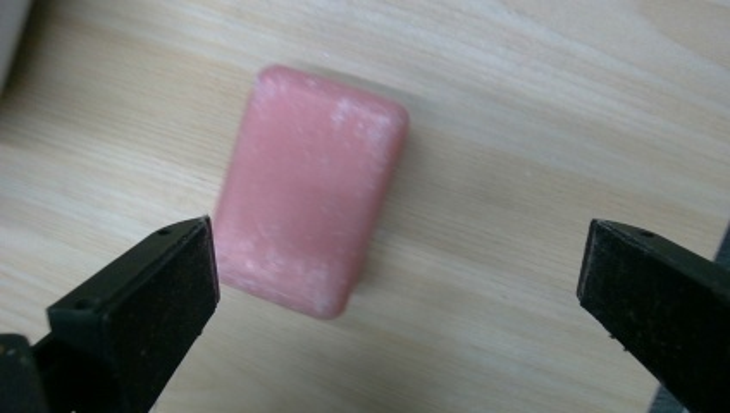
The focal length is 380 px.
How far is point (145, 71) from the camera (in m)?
0.15
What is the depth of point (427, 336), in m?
0.15
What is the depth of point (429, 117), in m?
0.14
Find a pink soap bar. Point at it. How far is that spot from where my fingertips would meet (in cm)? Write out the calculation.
Where the fingertips would meet: pixel (394, 228), depth ≈ 11.2 cm
Pink soap bar: pixel (322, 133), depth ≈ 11.9 cm
Forward = object depth - fingertip depth = 11.9 - 11.2 = 0.7 cm
Right of the fingertips ≈ -2.2 cm
Down from the fingertips ≈ -3.0 cm
Straight-line distance = √(forward² + right² + down²) = √(0.7² + (-2.2)² + (-3.0)²) = 3.8 cm
